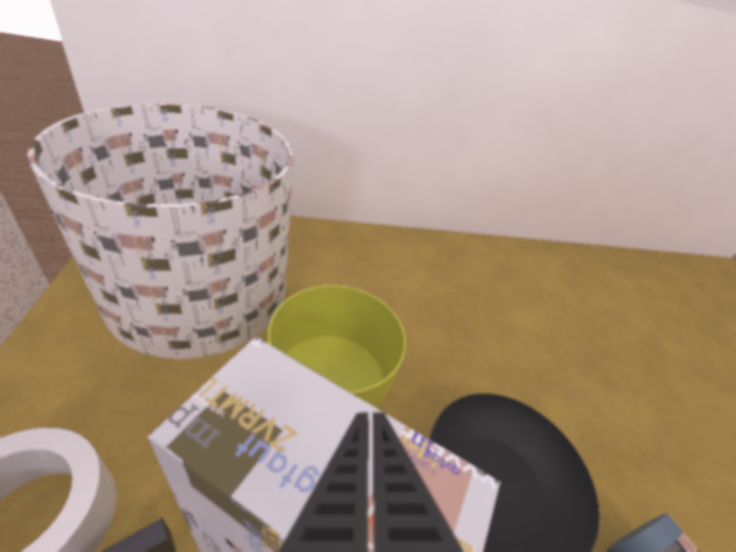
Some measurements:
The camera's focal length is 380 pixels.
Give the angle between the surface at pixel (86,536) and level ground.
90°
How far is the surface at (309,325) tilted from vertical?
5°
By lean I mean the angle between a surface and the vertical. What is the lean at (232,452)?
90°
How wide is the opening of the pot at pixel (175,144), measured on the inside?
0.22 m
